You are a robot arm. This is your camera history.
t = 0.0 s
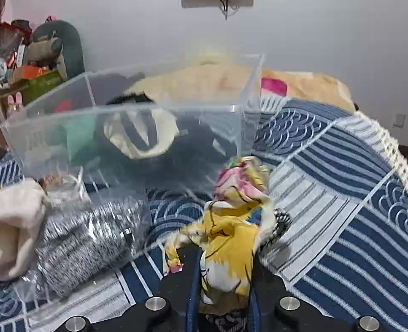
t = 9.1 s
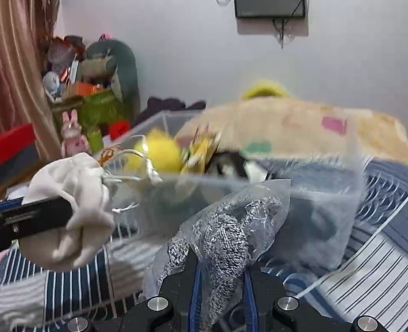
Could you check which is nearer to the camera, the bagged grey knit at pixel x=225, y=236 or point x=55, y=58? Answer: The bagged grey knit at pixel x=225, y=236.
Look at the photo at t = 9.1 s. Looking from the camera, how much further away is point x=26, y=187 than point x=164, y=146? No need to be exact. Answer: 0.60 meters.
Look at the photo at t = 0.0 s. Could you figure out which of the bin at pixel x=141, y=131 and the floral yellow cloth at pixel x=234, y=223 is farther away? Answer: The bin.
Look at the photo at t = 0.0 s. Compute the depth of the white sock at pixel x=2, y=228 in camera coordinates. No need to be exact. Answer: 0.13 meters.
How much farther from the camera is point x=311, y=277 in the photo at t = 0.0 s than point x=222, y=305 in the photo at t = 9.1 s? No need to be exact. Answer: 0.03 meters.
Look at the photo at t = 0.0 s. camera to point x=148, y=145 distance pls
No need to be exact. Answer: 0.18 meters.
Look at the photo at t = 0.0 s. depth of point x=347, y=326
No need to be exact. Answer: 0.06 meters.
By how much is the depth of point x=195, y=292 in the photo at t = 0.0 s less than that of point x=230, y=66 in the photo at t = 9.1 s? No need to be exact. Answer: 1.48 meters.
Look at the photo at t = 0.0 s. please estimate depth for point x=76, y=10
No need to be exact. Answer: 1.46 meters.
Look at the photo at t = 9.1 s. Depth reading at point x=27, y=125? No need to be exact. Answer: 1.01 meters.
